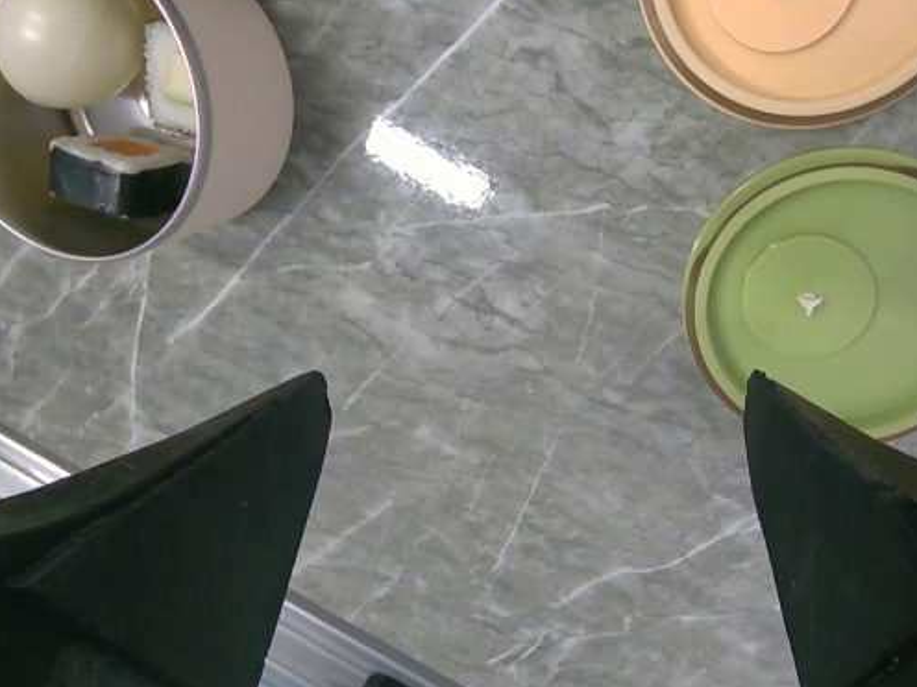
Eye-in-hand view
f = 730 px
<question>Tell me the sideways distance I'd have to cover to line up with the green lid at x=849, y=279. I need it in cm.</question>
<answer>11.0 right</answer>
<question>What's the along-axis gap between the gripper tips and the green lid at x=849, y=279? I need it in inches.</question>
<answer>3.7</answer>
